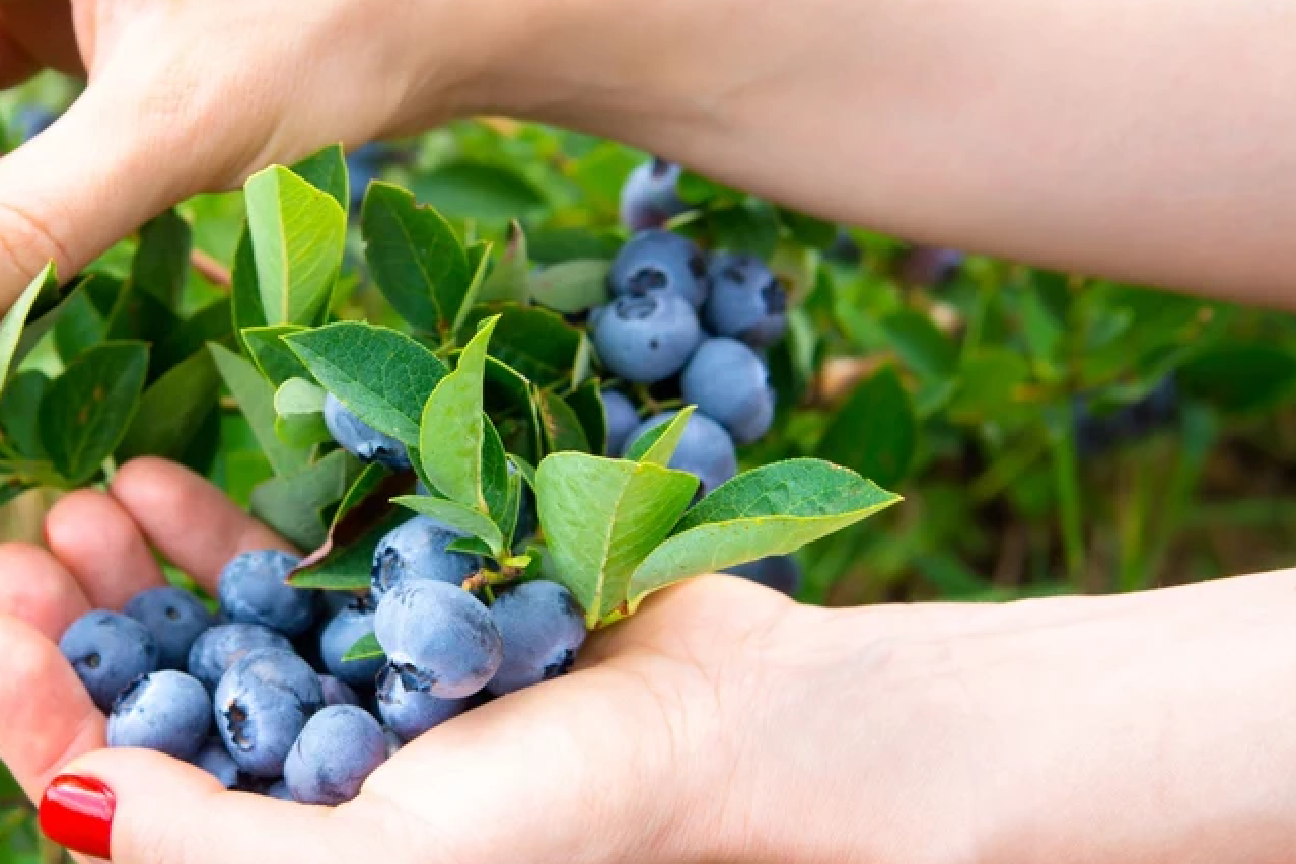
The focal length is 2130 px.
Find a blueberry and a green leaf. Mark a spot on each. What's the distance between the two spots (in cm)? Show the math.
Blueberry: pixel (264, 708), depth ≈ 32.5 cm
Green leaf: pixel (759, 522), depth ≈ 29.2 cm
Gap across the image ≈ 7.5 cm
Depth gap = 32.5 − 29.2 = 3.3 cm
Distance = √(gap across the image² + depth gap²) = √(7.5² + 3.3²) = 8.2 cm
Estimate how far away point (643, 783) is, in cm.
32.2
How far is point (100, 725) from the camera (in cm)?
35.0
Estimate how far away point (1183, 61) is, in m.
0.429
